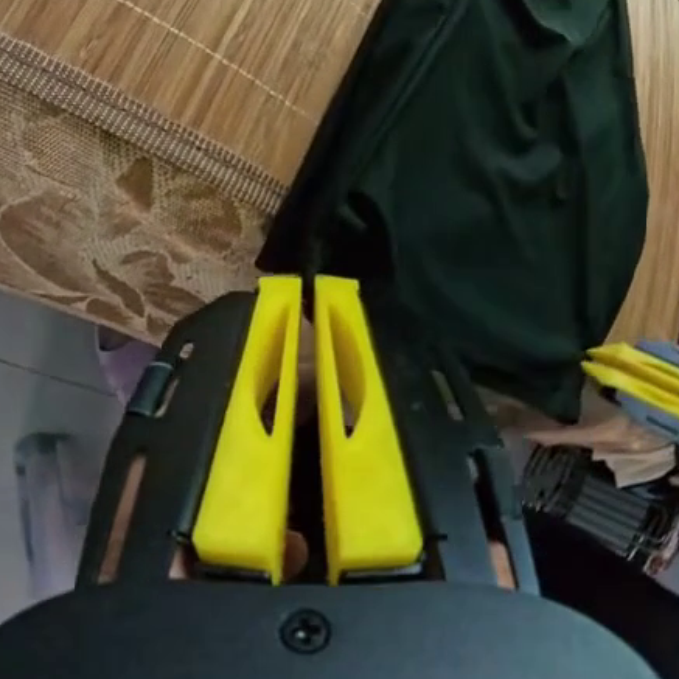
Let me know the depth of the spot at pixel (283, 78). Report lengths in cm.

Roughly 16.8 cm.

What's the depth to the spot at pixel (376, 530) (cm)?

It's about 6.9 cm away.

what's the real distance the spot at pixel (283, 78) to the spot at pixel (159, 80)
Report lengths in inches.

Roughly 2.2 in in a straight line.

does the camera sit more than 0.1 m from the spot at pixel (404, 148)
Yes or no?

Yes.

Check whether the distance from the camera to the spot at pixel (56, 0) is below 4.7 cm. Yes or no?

No.

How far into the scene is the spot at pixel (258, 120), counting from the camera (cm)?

Maybe 16.6 cm.

